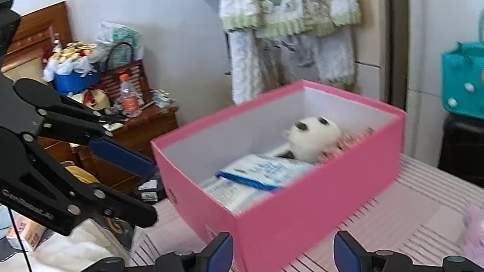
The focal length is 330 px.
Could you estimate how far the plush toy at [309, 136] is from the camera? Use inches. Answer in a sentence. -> The z-distance from the camera to the plush toy at [309, 136] is 19.4 inches.
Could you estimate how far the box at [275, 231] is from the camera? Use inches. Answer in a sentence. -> The z-distance from the camera to the box at [275, 231] is 12.4 inches.
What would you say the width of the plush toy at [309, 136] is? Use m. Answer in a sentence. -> From the image, the width of the plush toy at [309, 136] is estimated at 0.075 metres.
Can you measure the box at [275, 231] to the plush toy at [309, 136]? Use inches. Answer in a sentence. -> Measured point to point, the box at [275, 231] and the plush toy at [309, 136] are 8.4 inches apart.
